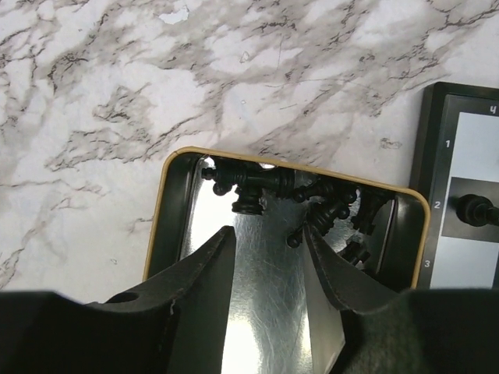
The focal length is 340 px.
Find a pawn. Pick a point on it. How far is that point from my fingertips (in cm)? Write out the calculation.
Where the fingertips would meet: pixel (268, 233), depth ~ 14.9 cm
Pawn: pixel (477, 212), depth ~ 16.6 cm
Forward = object depth - fingertip depth = 16.6 - 14.9 = 1.7 cm
Right of the fingertips ~ 10.3 cm
Down from the fingertips ~ -0.8 cm
Straight-line distance = sqrt(forward**2 + right**2 + down**2) = sqrt(1.7**2 + 10.3**2 + (-0.8)**2) = 10.5 cm
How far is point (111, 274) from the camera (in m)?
0.198
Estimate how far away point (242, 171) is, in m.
0.171
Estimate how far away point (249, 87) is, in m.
0.186
